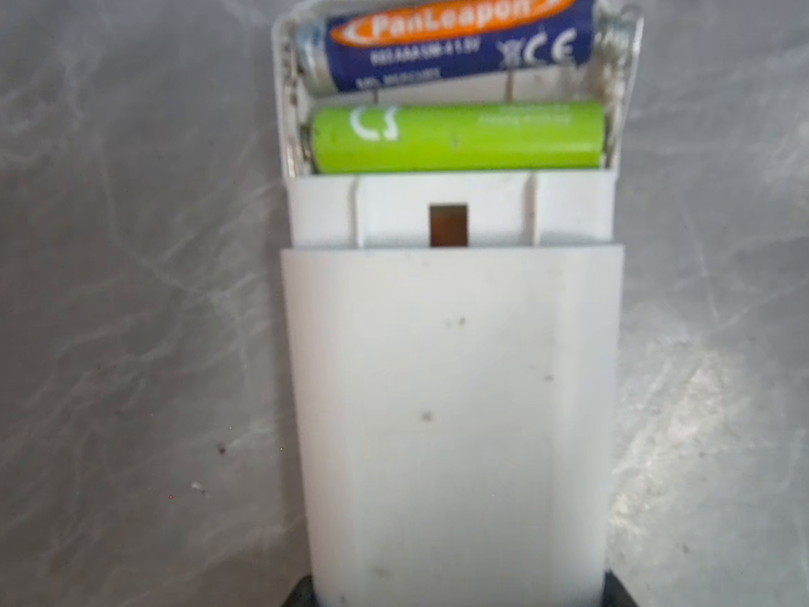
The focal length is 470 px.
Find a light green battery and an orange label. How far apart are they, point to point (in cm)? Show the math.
Light green battery: at (534, 135), depth ≈ 6.9 cm
Orange label: at (492, 12), depth ≈ 6.6 cm
Offset across the image ≈ 1.6 cm
Depth offset = 6.9 - 6.6 = 0.3 cm
Distance = √(offset across the image² + depth offset²) = √(1.6² + 0.3²) = 1.6 cm
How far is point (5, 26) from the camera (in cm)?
8.2
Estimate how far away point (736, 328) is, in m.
0.088
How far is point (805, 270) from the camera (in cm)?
8.6
